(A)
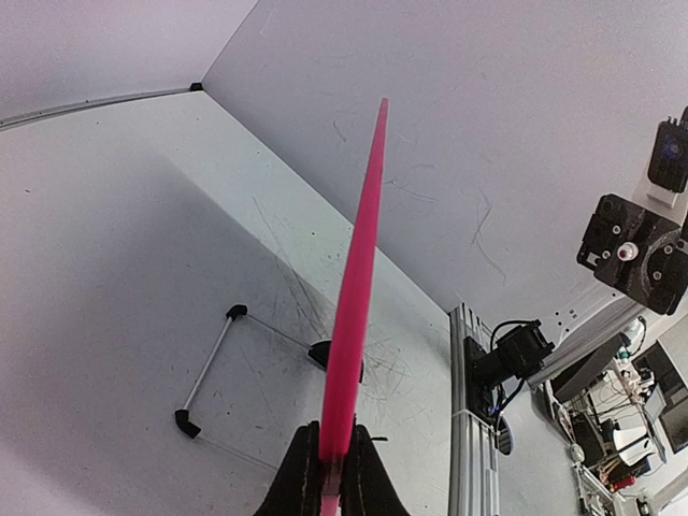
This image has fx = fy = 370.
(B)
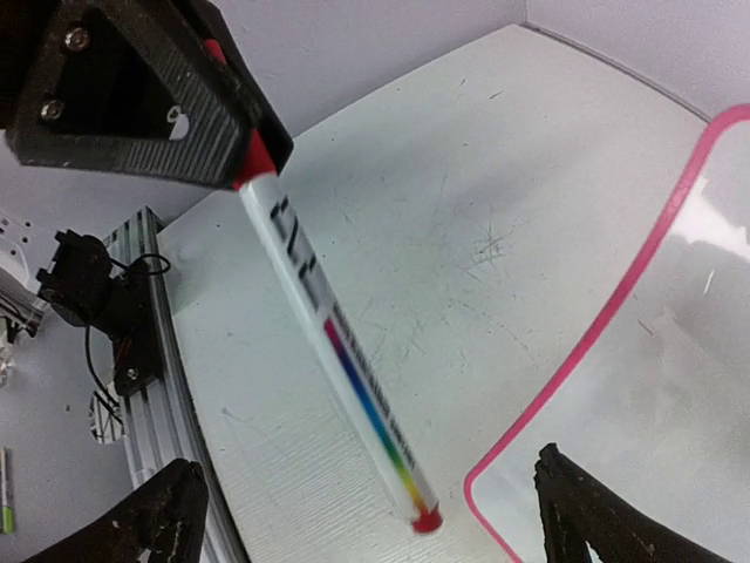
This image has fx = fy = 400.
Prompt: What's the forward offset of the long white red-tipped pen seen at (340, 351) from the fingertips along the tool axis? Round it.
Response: 1 cm

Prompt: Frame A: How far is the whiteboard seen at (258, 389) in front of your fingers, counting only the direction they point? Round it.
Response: 18 cm

